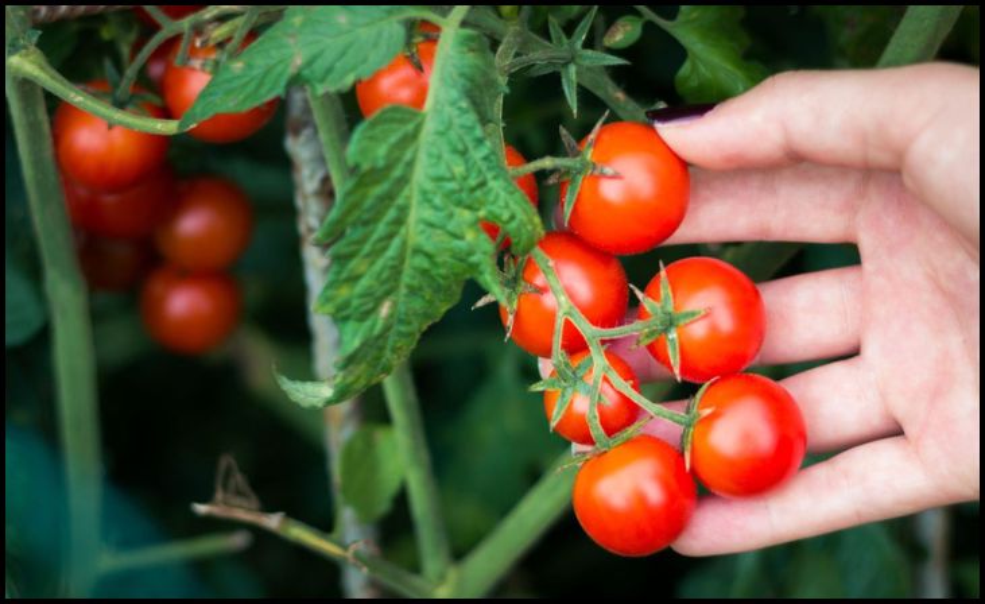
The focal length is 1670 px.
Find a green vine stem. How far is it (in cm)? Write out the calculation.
Position in the image: (62, 314)
Endpoints: (18, 7), (86, 593)
Span in the image = sqrt((86 - 18)^2 + (593 - 7)^2) = 590 px
Actual span: about 15.9 cm
Distance from the camera = focal length * actual span / span in the image = 1670 * 15.9 / 590 = 45.0 cm
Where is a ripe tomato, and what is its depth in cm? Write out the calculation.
Position in the image: (631, 192)
Endpoints: (609, 252), (651, 128)
Span in the image = sqrt((651 - 609)^2 + (252 - 128)^2) = 131 px
Actual span: about 3.0 cm
Distance from the camera = focal length * actual span / span in the image = 1670 * 3.0 / 131 = 38.2 cm
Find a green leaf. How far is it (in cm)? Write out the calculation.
Position in the image: (418, 216)
Endpoints: (348, 397), (483, 38)
Span in the image = sqrt((483 - 348)^2 + (397 - 38)^2) = 384 px
Actual span: about 7.9 cm
Distance from the camera = focal length * actual span / span in the image = 1670 * 7.9 / 384 = 34.4 cm
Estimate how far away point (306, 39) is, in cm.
34.6
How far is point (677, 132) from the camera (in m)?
0.393
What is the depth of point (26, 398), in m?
0.519
